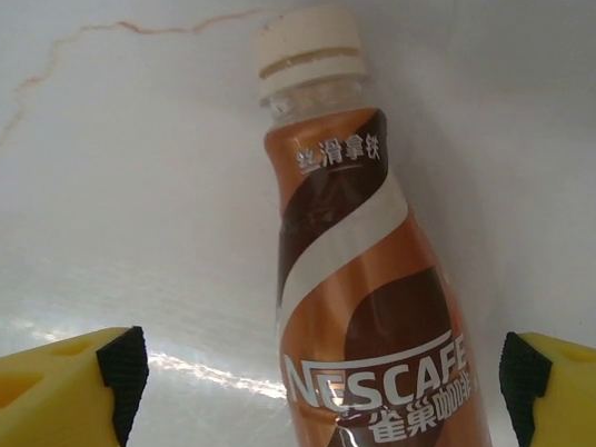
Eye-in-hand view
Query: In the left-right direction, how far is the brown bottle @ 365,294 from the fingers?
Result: right: 1.0 centimetres
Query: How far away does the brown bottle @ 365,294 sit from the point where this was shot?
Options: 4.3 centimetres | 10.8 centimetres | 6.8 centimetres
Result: 10.8 centimetres
